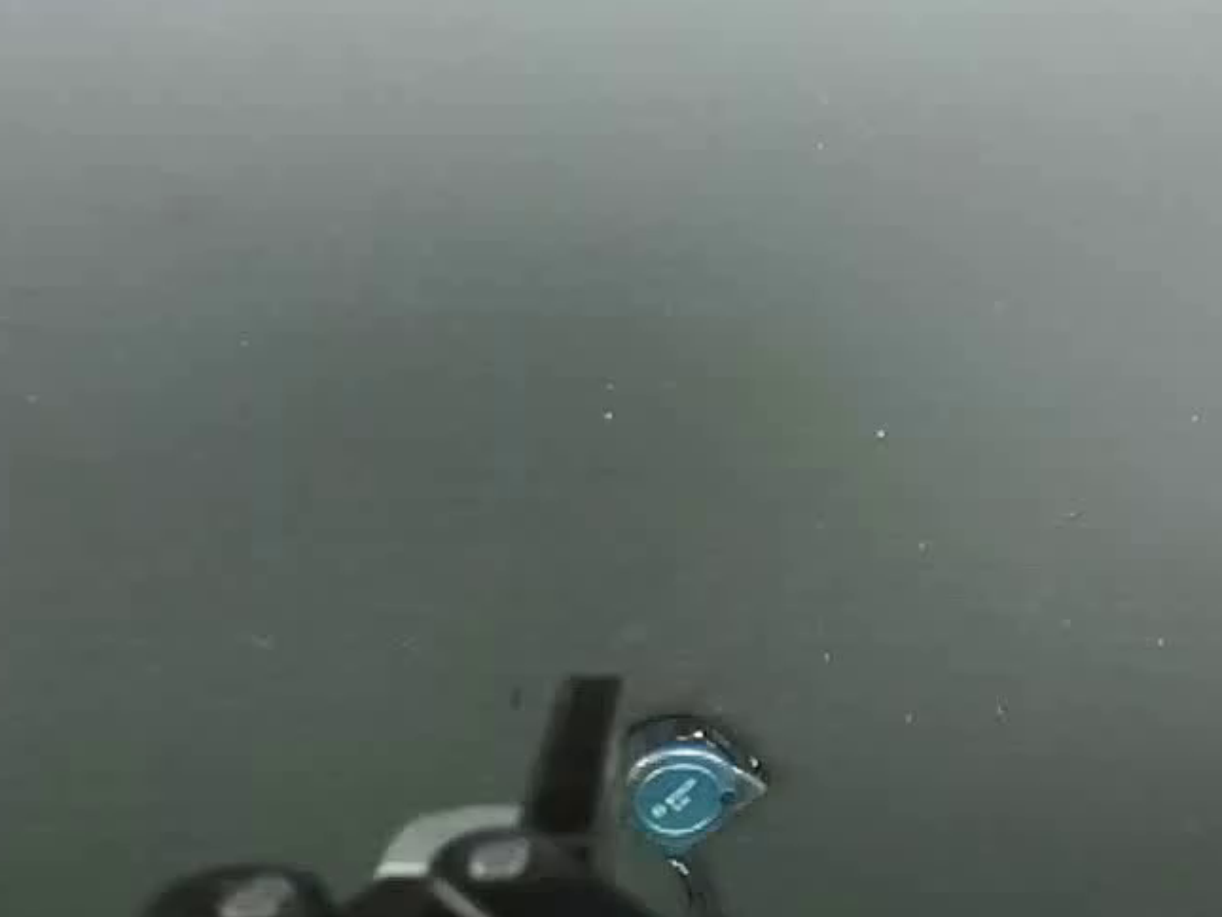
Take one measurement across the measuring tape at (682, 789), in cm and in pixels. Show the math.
True span ≈ 6.6 cm
Edge pixels: (650, 844), (717, 725)
Span in pixels = √((717 - 650)² + (844 - 725)²) = 137 px
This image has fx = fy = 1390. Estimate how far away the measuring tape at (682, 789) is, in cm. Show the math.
Depth = focal length × true span / span in pixels = 1390 × 6.6 / 137 = 67.0 cm
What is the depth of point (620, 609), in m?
0.648
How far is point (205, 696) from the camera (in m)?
0.649
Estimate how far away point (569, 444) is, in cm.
61.0
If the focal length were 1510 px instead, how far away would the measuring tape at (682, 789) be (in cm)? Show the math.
Depth = focal length × true span / span in pixels = 1510 × 6.6 / 137 = 72.7 cm
